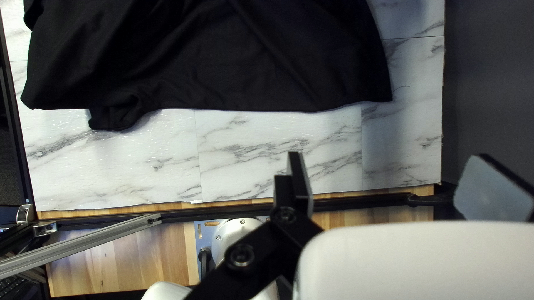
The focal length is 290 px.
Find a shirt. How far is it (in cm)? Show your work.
Pixel: (222, 60)
Edge pixels: (27, 65), (387, 65)
Span in the image = 387 − 27 = 360 px
Physical span ≈ 60.9 cm
Depth = focal length × physical span ÷ span in the image = 290 × 60.9 ÷ 360 = 49.1 cm
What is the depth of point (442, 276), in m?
0.062
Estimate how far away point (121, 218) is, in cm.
55.4
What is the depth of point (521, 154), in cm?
45.4
